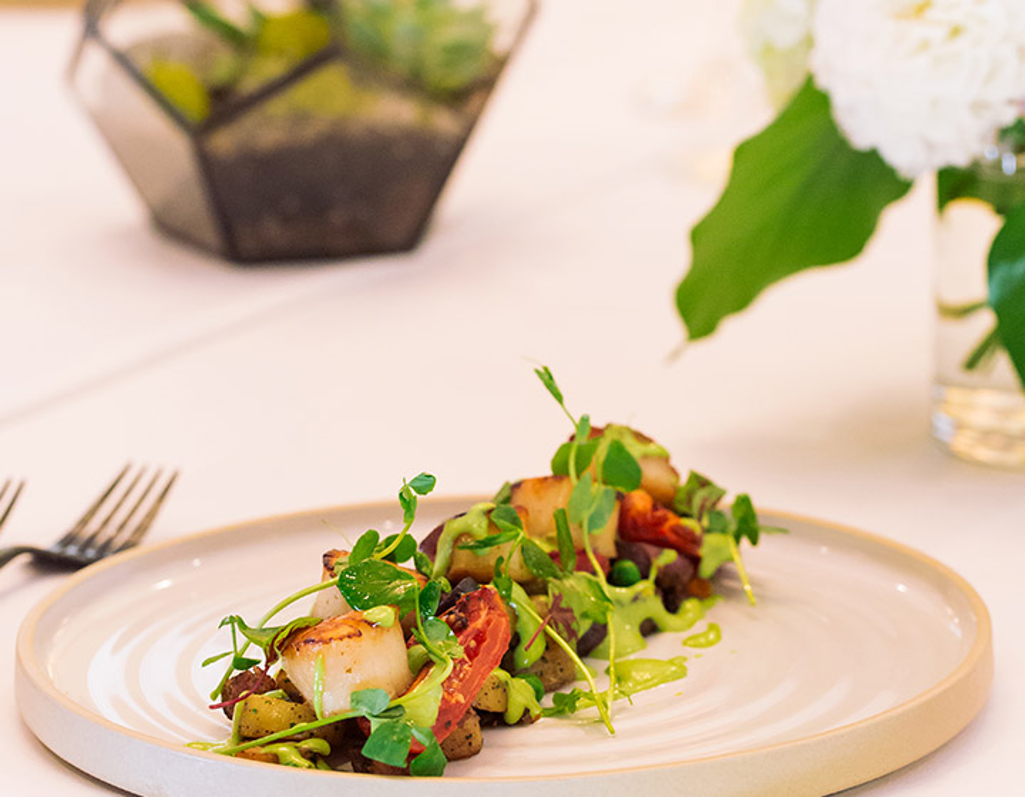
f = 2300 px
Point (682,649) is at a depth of 71 cm.
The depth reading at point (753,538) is 75 cm.
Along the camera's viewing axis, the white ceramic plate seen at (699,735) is 64 cm out.
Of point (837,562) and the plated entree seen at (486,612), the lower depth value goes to the plated entree seen at (486,612).
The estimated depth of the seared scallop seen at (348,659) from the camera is 61 cm.
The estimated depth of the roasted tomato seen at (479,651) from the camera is 63 cm.
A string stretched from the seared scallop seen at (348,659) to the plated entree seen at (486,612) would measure 5 cm.
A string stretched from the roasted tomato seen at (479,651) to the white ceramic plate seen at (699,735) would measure 7 cm.
